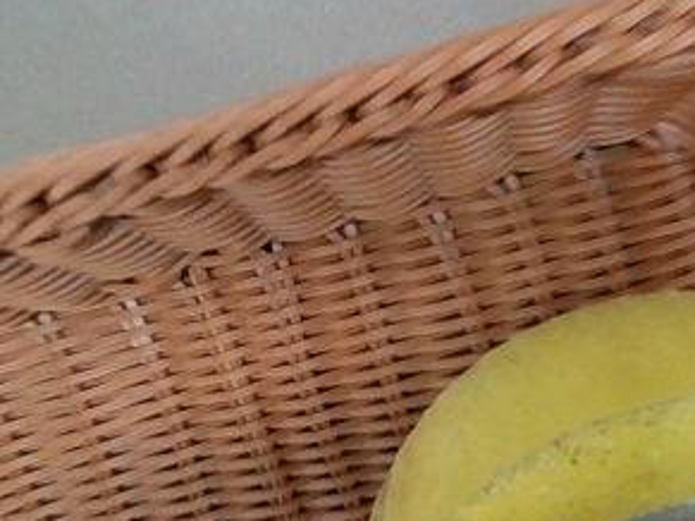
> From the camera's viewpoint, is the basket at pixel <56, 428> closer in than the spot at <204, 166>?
No
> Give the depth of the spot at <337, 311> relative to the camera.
Estimated at 0.250 m.
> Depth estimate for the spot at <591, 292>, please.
0.244 m or so.
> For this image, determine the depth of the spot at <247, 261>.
0.249 m from the camera.
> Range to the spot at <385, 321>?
About 0.251 m.
